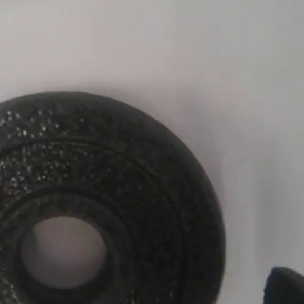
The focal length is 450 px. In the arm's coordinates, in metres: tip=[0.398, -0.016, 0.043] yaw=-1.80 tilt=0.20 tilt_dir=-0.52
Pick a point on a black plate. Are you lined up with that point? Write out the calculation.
Black plate: at (61, 250)
Going straight down, the gripper lands at: (86, 261)
Offset right in the picture ≈ -0.008 m
Offset up in the picture ≈ 0.003 m
Picture right, in the arm's axes = (cos(yaw), sin(yaw)) = (cos(-1.80), sin(-1.80)) = (-0.227, -0.974)
Picture up, in the arm's axes = (-sin(yaw), cos(yaw)) = (0.974, -0.227)
Move = offset right × picture right + offset up × picture up = -0.008 × (-0.227, -0.974) + 0.003 × (0.974, -0.227) = (0.005, 0.007) m
New position = tip + move = (0.398, -0.016) + (0.005, 0.007) = (0.403, -0.009) m
Distance to move = √(0.005² + 0.007²) = 0.009 m
Lined up (within 0.02 m)? 0.009 < 0.02, so yes
